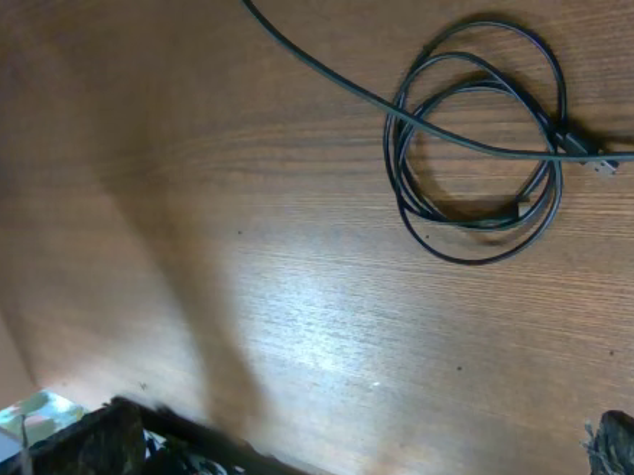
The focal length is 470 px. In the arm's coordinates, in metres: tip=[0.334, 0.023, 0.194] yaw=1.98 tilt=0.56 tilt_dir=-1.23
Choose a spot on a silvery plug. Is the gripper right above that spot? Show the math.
Silvery plug: at (605, 165)
Going straight down, the gripper lands at: (573, 203)
Offset right in the picture ≈ 0.013 m
Offset up in the picture ≈ 0.023 m
Picture right, in the arm's axes = (cos(yaw), sin(yaw)) = (cos(1.98), sin(1.98)) = (-0.398, 0.917)
Picture up, in the arm's axes = (-sin(yaw), cos(yaw)) = (-0.917, -0.398)
Move = offset right × picture right + offset up × picture up = 0.013 × (-0.398, 0.917) + 0.023 × (-0.917, -0.398) = (-0.026, 0.003) m
Target = tip + move = (0.334, 0.023) + (-0.026, 0.003) = (0.308, 0.026) m
Length of the move = √((-0.026)² + 0.003²) = 0.026 m
Lined up (within 0.02 m)? 0.026 ≥ 0.02, so no
